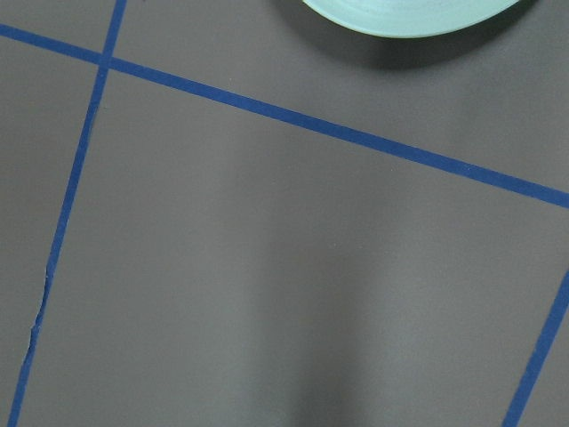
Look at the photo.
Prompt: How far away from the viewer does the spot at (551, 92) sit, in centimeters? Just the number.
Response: 28.6

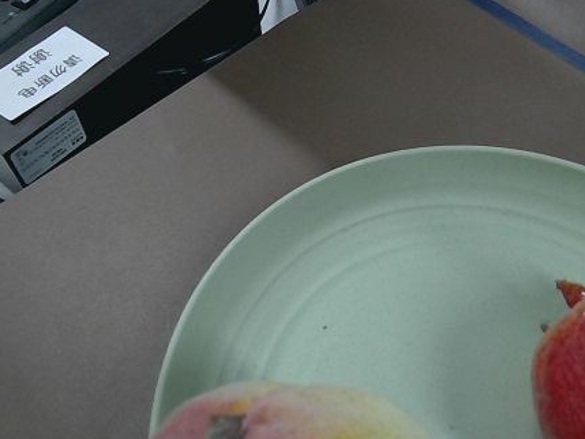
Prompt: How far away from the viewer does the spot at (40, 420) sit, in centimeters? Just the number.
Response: 24.3

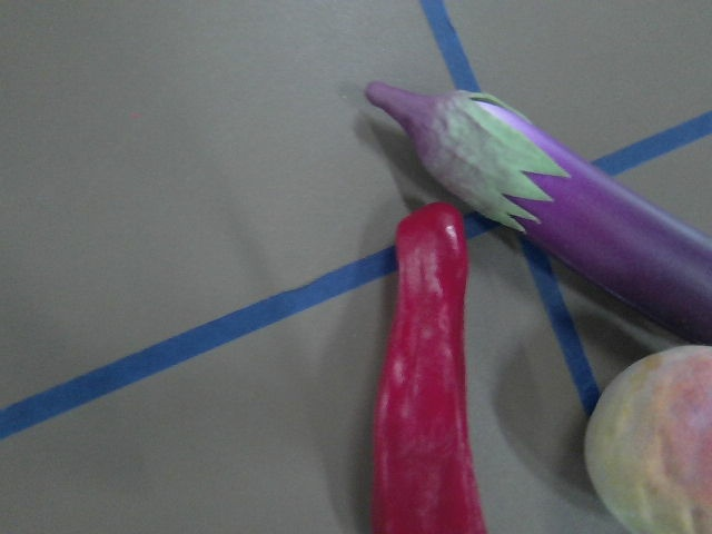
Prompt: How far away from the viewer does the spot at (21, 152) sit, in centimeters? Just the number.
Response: 18.6

